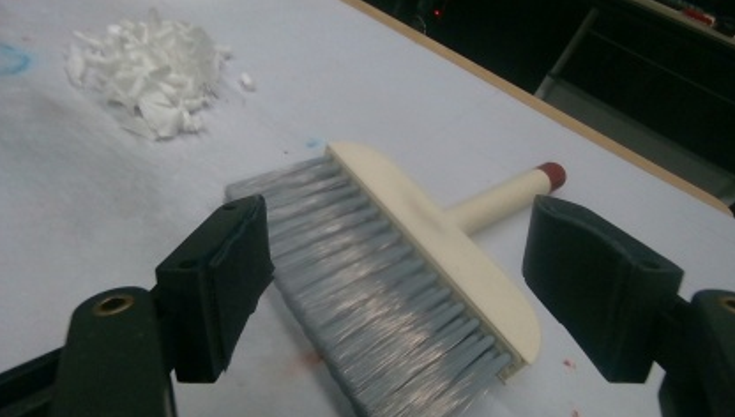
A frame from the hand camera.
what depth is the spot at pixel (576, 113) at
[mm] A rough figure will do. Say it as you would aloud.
one thousand five hundred thirty-three millimetres
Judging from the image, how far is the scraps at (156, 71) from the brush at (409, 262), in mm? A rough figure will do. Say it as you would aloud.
two hundred twenty-eight millimetres
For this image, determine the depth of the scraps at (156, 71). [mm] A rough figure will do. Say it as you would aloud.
two hundred seventy-four millimetres
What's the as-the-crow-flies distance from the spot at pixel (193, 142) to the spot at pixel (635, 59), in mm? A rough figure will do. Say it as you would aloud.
one thousand five hundred eighty-three millimetres
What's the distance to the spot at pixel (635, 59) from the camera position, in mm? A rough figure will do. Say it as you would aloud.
one thousand three hundred twenty-eight millimetres
